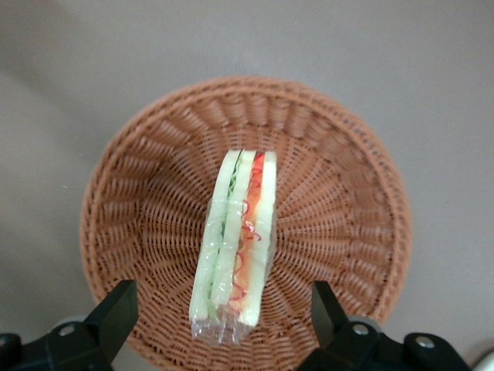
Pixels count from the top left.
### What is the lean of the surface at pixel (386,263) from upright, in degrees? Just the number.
25

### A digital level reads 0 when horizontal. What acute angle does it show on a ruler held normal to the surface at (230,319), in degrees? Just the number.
87

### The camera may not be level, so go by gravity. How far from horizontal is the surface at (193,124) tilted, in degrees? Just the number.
58

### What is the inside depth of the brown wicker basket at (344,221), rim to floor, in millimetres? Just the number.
46

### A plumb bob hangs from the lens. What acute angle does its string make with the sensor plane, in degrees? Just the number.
82

